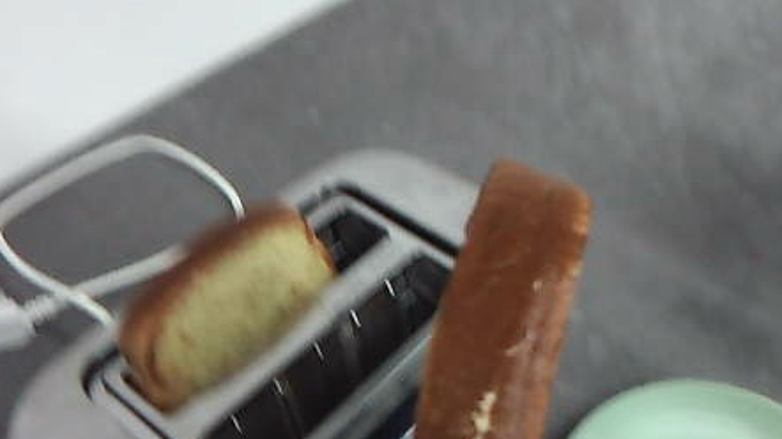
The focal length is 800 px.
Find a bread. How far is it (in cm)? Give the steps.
Pixel: (253, 275)
Opposite edges: (132, 369), (312, 234)
Apparent size = sqrt((312 - 132)^2 + (369 - 234)^2) = 225 px
Physical size ≈ 9.8 cm
Distance = focal length * physical size / apparent size = 800 * 9.8 / 225 = 34.8 cm
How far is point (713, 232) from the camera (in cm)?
66.9
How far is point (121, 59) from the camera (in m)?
0.731
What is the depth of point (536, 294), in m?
0.095
